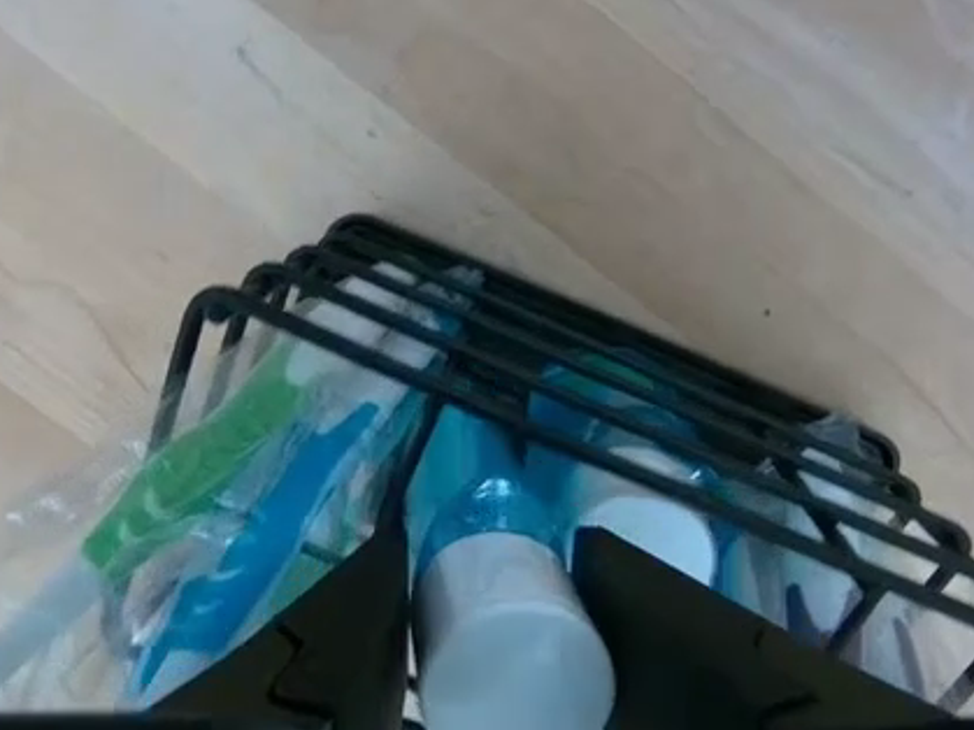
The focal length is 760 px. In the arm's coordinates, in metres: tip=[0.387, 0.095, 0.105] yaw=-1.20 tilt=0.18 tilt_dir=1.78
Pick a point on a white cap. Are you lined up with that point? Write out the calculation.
White cap: pixel (514, 659)
Where the gripper would land: (487, 552)
Error right in the picture ≈ 0.006 m
Error up in the picture ≈ 0.003 m
Picture right, in the arm's axes = (cos(yaw), sin(yaw)) = (cos(-1.20), sin(-1.20)) = (0.362, -0.932)
Picture up, in the arm's axes = (-sin(yaw), cos(yaw)) = (0.932, 0.362)
Move = error right × picture right + error up × picture up = 0.006 × (0.362, -0.932) + 0.003 × (0.932, 0.362) = (0.005, -0.005) m
Goal = tip + move = (0.387, 0.095) + (0.005, -0.005) = (0.392, 0.090) m
Distance to move = √(0.005² + (-0.005)²) = 0.007 m
Lined up (within 0.02 m)? 0.007 < 0.02, so yes
